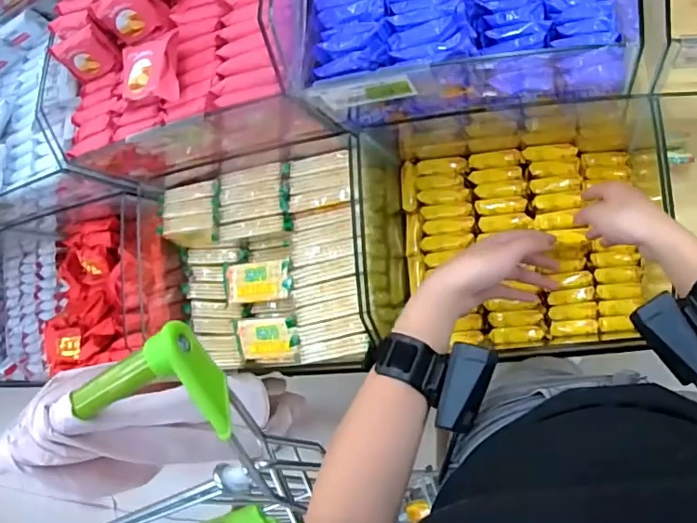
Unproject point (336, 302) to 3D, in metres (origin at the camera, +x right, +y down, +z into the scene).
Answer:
(-0.013, 0.043, 0.606)

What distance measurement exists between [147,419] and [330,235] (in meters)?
0.271

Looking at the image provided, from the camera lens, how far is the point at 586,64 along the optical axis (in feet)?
1.561

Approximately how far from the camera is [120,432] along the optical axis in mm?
513

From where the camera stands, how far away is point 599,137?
2.143 feet

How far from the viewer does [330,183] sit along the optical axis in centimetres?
62.9

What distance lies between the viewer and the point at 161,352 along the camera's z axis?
0.406m

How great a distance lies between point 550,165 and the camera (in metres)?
0.628

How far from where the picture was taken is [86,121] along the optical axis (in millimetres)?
576

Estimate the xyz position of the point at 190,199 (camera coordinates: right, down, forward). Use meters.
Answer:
(-0.200, -0.076, 0.690)

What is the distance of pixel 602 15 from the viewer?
47.1 centimetres

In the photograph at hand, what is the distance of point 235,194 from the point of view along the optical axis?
0.673 m

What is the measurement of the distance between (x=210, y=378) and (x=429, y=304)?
0.595 feet

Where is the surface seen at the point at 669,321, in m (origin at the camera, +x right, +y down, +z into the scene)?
(0.225, 0.041, 0.357)
